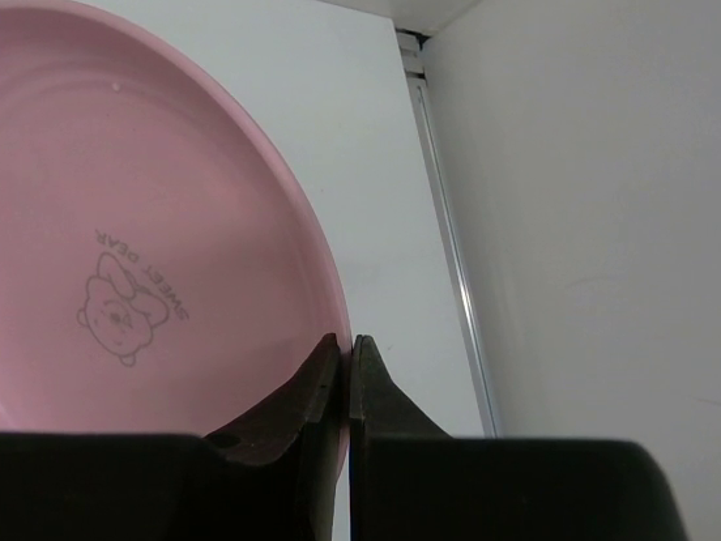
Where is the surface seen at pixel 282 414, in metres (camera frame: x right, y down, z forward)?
(-0.013, 0.024, 0.086)

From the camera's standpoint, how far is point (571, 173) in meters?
0.551

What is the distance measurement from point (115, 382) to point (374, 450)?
0.188 m

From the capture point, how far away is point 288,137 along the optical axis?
0.499m

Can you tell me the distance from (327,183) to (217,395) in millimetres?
359

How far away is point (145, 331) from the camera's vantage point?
187mm

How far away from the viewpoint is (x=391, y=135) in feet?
1.917

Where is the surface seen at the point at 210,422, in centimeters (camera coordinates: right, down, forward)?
(-5.4, 5.5, 18.6)

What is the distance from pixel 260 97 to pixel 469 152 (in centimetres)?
28.3

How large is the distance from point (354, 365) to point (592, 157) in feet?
1.646

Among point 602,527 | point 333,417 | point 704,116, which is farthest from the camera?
point 704,116

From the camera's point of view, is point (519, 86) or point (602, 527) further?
point (519, 86)

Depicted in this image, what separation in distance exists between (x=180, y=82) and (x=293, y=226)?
0.180 feet

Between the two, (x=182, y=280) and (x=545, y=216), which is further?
(x=545, y=216)

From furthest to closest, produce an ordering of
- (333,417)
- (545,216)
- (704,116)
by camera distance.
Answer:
(545,216)
(704,116)
(333,417)

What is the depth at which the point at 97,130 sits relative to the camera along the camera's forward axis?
0.558ft

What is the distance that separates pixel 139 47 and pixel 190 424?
0.419ft

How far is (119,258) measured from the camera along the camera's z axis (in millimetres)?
183

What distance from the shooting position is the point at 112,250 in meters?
0.183

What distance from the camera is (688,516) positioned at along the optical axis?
492 mm

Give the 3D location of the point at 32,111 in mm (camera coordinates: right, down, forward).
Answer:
(-109, -53, 172)

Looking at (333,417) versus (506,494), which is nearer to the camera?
(506,494)

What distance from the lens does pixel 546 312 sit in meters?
0.589
